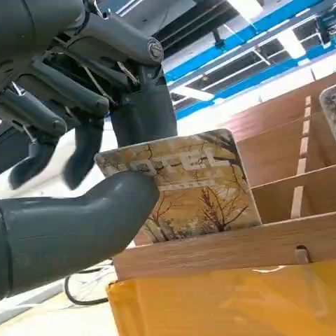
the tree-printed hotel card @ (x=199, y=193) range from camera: 11 centimetres
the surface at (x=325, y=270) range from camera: 10 centimetres
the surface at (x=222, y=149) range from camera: 10 centimetres
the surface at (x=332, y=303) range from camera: 10 centimetres
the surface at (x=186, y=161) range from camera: 11 centimetres
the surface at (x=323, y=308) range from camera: 10 centimetres
